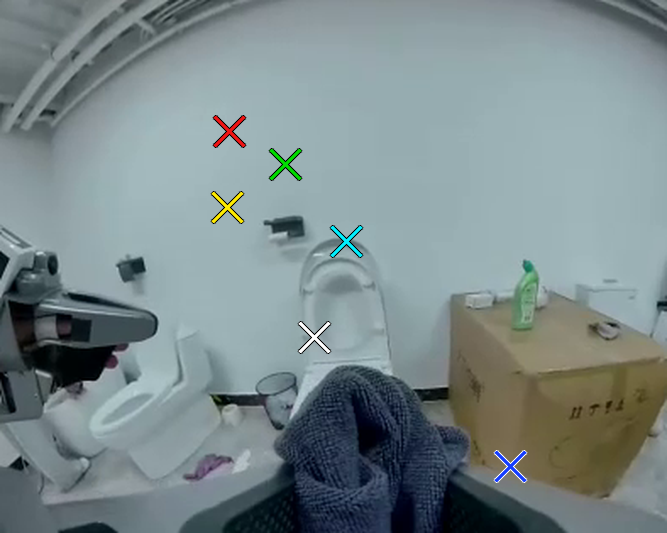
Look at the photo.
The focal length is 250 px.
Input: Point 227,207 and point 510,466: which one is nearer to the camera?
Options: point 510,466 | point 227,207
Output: point 510,466
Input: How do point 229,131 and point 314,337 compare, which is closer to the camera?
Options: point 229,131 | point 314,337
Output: point 314,337
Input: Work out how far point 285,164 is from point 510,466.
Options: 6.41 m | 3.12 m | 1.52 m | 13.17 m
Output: 1.52 m
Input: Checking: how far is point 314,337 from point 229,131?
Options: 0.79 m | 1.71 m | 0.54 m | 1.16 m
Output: 1.16 m
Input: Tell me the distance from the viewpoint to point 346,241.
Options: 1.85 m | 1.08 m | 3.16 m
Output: 1.08 m
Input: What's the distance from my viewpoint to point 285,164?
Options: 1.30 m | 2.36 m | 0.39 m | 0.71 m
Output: 1.30 m
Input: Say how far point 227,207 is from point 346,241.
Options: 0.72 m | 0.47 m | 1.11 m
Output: 0.72 m
